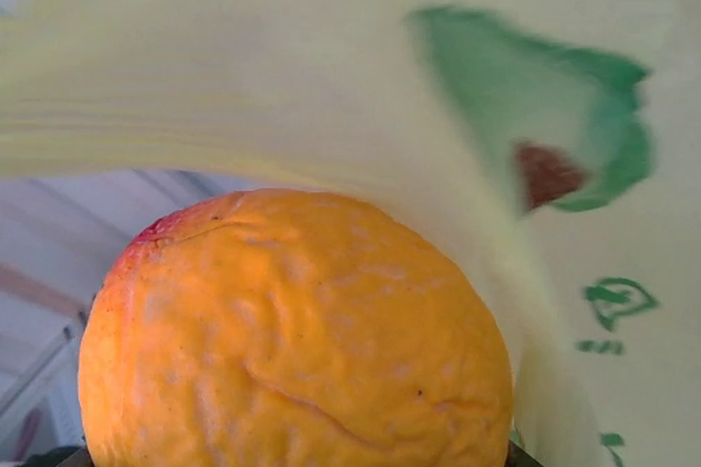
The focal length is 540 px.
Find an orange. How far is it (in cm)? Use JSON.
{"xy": [297, 386], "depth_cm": 6.4}
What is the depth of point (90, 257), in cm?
65.5
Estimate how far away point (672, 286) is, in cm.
33.5
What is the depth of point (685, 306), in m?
0.328
